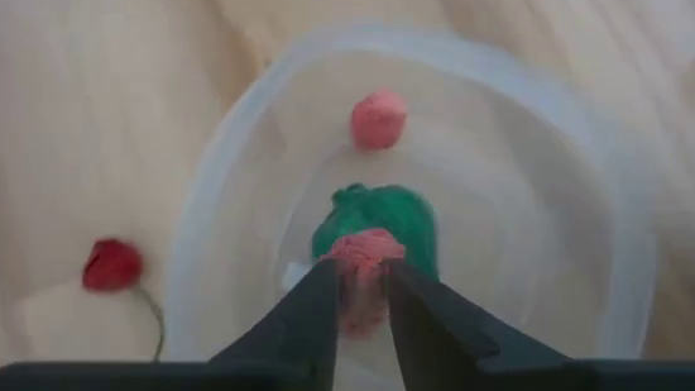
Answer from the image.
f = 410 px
What's the depth of the spot at pixel (629, 147) in this frame? -> 0.227 m
Between the spot at pixel (580, 325) and the spot at pixel (638, 322), how far is it? -> 0.031 m
How much distance lies between the spot at pixel (94, 158) and the spot at pixel (238, 139), point to point? -> 0.068 m
